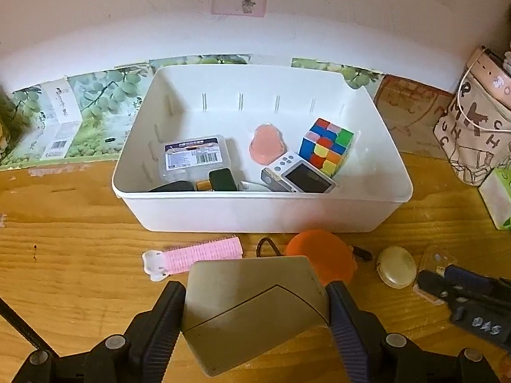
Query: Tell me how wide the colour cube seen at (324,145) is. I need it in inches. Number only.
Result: 2.2
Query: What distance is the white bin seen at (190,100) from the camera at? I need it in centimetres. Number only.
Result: 40.9
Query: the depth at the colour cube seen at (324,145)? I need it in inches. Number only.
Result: 12.8
